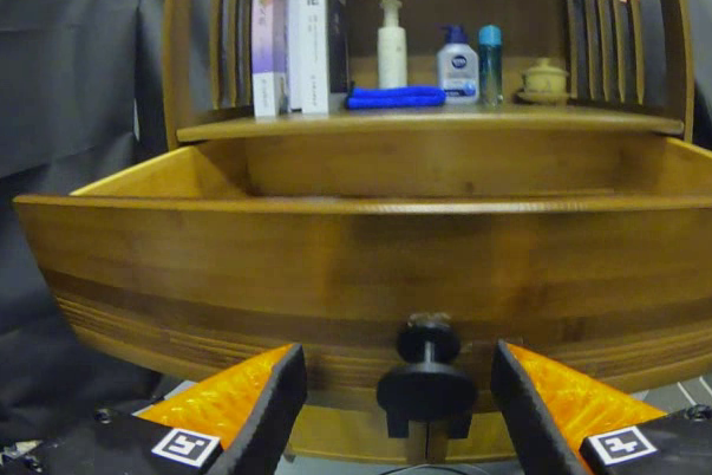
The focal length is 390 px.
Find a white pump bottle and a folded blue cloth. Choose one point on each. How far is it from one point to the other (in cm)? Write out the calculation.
White pump bottle: at (392, 44), depth ≈ 54.1 cm
Folded blue cloth: at (397, 97), depth ≈ 51.2 cm
Gap across the image ≈ 10.9 cm
Depth gap = 54.1 − 51.2 = 2.9 cm
Distance = √(gap across the image² + depth gap²) = √(10.9² + 2.9²) = 11.3 cm
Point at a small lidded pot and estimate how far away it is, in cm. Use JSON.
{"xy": [544, 80], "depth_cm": 55.4}
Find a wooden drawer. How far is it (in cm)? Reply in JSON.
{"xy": [432, 266], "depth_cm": 13.9}
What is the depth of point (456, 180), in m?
0.442
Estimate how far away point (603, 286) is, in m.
0.138
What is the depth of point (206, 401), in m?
0.090
